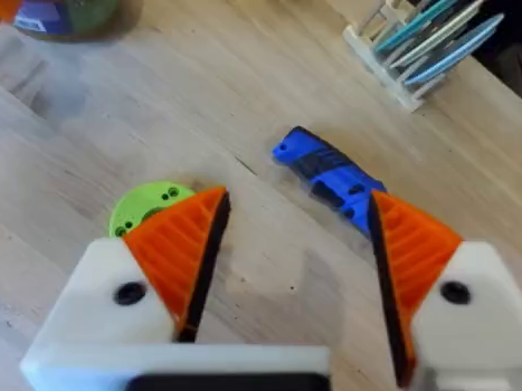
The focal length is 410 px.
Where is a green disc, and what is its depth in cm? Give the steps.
Location: (153, 196)
Edges: (109, 222), (177, 183)
Apparent span = √((177 - 109)² + (222 - 183)²) = 78 px
True span ≈ 6.8 cm
Distance from the camera = focal length · true span / apparent span = 410 · 6.8 / 78 = 35.7 cm
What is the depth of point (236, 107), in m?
0.435
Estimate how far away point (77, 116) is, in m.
0.393
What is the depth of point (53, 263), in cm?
35.8
